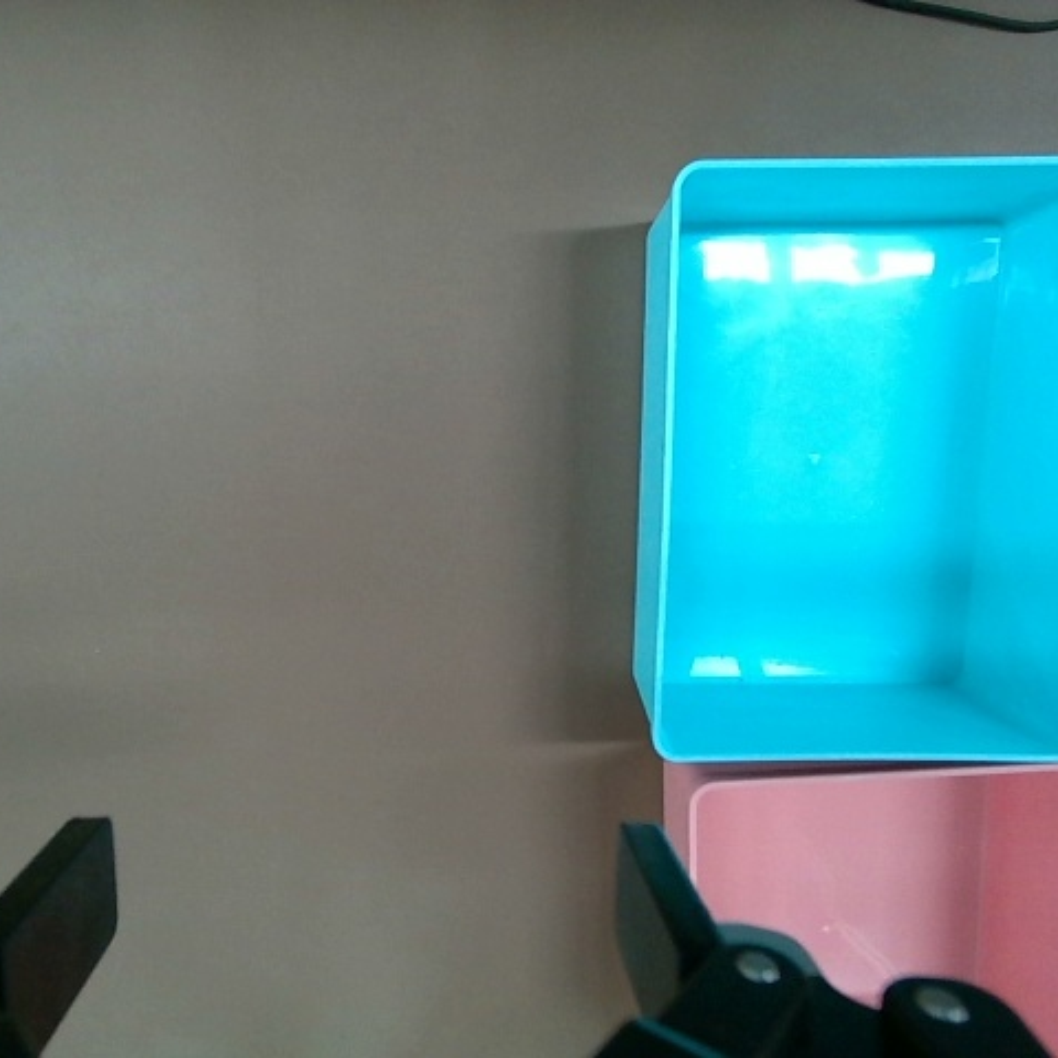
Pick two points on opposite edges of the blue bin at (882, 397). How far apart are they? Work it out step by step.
Real span ≈ 32.1 cm
Opposite edges: (882, 159), (882, 757)
Apparent span = 757 − 159 = 598 px
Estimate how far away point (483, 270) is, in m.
0.523
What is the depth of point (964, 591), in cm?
55.8
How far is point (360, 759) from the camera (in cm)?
57.8
